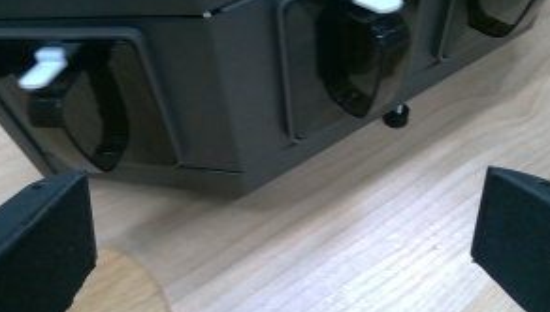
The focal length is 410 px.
### Find which of the spot at column 503, row 160 and the spot at column 388, row 98 lies farther from the camera.
The spot at column 503, row 160

### Along the viewing direction, how far away is the dark fan-shaped tray located at column 236, row 123? A rough figure will do. Say it as you would aloud.
Seven inches

### Using depth, how far is the spot at column 142, row 217 from the dark fan-shaped tray located at column 236, row 123? A rough figure will do. Say it as you would aloud.
Four inches

### Checking: how far is the spot at column 225, row 10 from my camera right now? A rough figure will do. Say it as you would aloud.
Six inches

